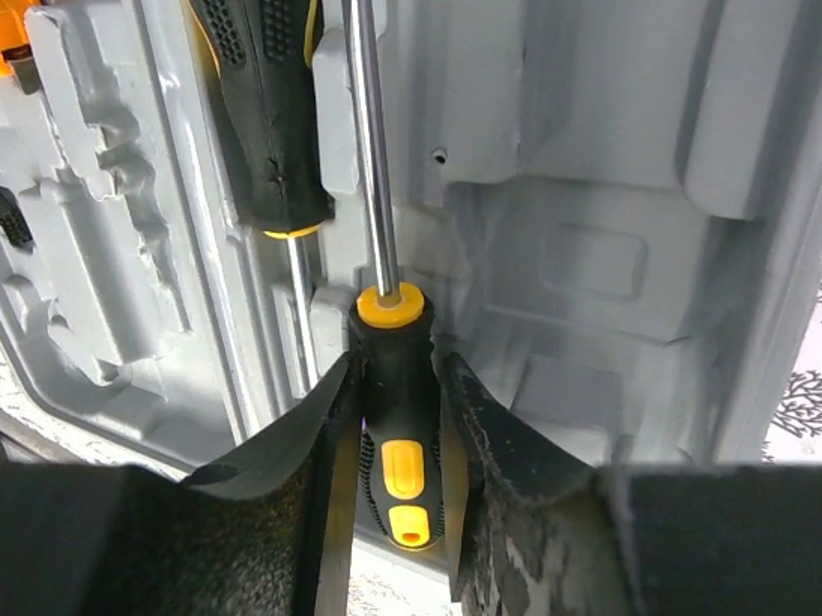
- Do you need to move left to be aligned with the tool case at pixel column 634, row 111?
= No.
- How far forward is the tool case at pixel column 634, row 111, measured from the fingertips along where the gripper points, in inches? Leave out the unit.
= 0.2
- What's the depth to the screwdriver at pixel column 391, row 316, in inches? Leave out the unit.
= 4.9
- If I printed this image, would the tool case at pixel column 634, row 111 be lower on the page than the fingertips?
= No.
